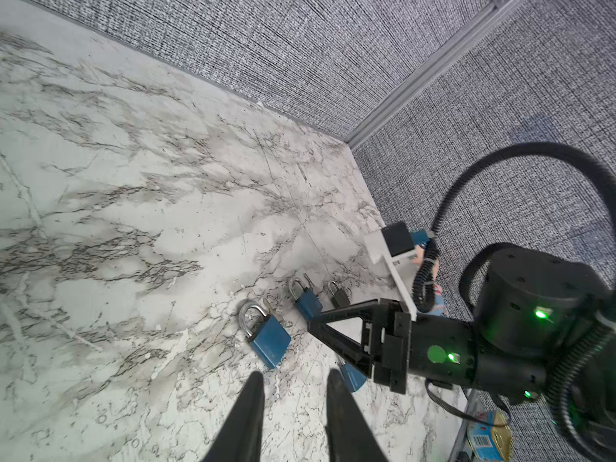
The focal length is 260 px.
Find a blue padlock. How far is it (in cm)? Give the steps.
Location: (268, 340)
Edges: (250, 343), (277, 320)
Apparent size = sqrt((277 - 250)^2 + (343 - 320)^2) = 35 px
Actual size: about 4.2 cm
Depth = focal length * actual size / apparent size = 260 * 4.2 / 35 = 31.2 cm
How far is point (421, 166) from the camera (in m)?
0.72
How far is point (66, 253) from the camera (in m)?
0.22
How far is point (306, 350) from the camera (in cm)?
34.7
